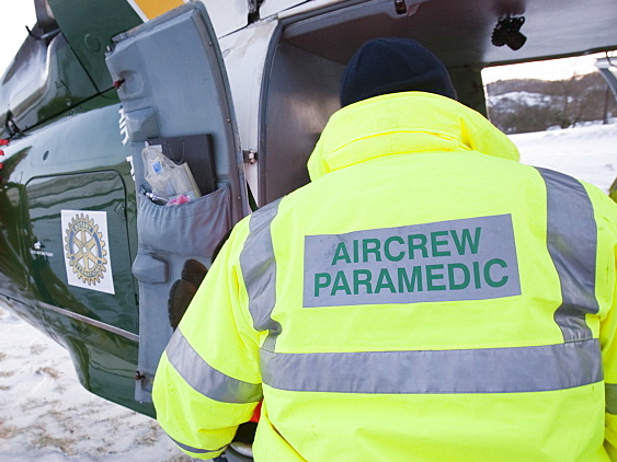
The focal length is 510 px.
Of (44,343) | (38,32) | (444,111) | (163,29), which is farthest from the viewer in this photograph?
(44,343)

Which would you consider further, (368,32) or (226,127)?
(368,32)

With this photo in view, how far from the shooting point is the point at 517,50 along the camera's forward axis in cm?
314

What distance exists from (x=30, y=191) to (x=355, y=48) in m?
1.66

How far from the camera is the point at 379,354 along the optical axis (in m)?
0.83

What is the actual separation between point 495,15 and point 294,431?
2.09 m

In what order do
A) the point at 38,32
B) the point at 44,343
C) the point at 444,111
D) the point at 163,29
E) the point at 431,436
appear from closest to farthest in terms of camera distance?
the point at 431,436 → the point at 444,111 → the point at 163,29 → the point at 38,32 → the point at 44,343

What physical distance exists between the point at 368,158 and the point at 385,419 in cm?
46

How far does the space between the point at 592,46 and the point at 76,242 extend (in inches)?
123

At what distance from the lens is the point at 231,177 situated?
1599 mm

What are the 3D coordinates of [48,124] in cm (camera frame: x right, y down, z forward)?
(-135, -56, 251)

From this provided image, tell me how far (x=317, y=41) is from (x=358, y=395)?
1690 mm

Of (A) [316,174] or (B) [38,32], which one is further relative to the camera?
(B) [38,32]

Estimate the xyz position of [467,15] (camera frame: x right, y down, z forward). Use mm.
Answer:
(634, -880, 2299)

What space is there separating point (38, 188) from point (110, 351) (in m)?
0.85

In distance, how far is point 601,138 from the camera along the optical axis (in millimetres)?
14248

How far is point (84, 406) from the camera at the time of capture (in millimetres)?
3309

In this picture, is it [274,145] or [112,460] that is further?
[112,460]

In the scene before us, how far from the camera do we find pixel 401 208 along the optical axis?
0.86 meters

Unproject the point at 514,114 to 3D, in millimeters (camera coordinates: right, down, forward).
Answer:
(4578, -2610, 12687)

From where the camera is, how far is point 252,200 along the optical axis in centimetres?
173

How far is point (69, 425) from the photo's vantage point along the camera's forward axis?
308 cm

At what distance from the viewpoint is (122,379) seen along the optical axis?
7.14 feet
